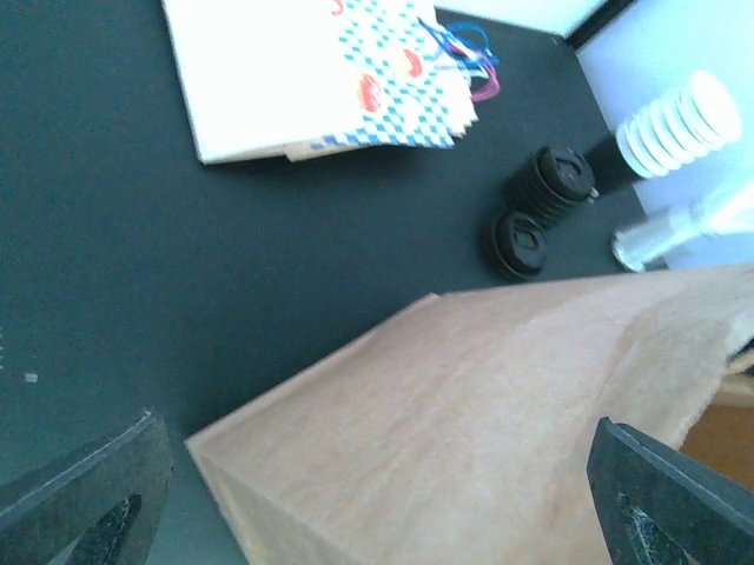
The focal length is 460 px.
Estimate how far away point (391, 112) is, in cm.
48.4
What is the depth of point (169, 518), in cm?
32.1
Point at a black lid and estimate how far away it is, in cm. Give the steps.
Position in the image: (563, 170)
Edge pixels: (537, 156), (592, 188)
Span in the image = √((592 - 537)² + (188 - 156)²) = 64 px
Real span ≈ 7.9 cm
Distance = focal length × real span / span in the image = 460 × 7.9 / 64 = 56.8 cm
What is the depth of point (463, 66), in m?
0.590
